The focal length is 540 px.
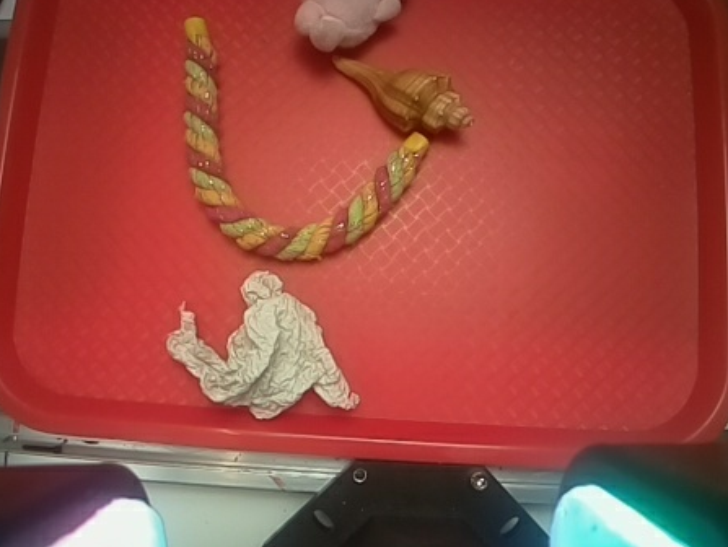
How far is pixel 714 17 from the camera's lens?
12.67 inches

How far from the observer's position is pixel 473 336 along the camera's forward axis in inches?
12.10

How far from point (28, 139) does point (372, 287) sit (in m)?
0.228

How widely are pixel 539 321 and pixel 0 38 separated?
0.390 metres

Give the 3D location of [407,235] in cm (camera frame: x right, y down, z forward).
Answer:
(2.5, -2.2, 31.4)

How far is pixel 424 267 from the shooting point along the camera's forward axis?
12.25 inches

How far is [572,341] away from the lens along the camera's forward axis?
1.017 feet

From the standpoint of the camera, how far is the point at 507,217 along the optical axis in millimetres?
318

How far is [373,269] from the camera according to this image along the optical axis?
31.0 centimetres

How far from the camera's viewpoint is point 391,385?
0.301 m

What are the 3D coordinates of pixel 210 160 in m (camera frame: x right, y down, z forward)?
(-0.089, -0.066, 0.313)

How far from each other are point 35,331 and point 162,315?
78 millimetres

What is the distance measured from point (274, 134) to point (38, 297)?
17.1cm

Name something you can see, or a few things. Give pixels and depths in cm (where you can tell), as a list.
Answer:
- red tray (580, 225): 31.9 cm
- crumpled white tissue (261, 357)
- tan seashell (409, 95): 31.0 cm

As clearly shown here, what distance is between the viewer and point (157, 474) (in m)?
0.302
